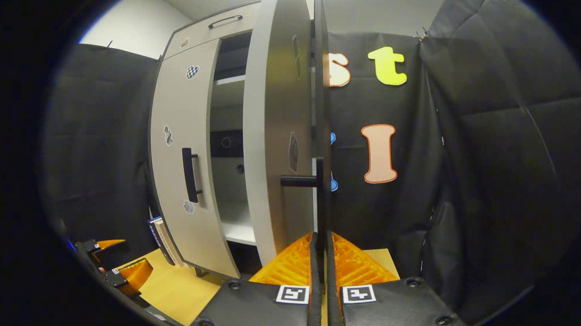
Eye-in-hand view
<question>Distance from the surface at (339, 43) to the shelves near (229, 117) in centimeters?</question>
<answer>I get 78.9 cm.</answer>
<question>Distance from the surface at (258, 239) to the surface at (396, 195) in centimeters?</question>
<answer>I get 91.2 cm.</answer>
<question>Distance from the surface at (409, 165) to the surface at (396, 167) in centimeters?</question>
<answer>I get 7.2 cm.</answer>
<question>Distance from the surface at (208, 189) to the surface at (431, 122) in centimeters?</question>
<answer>I get 94.6 cm.</answer>
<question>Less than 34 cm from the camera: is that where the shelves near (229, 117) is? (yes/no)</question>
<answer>No</answer>
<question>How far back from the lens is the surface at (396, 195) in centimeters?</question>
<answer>83.2 cm, roughly.</answer>
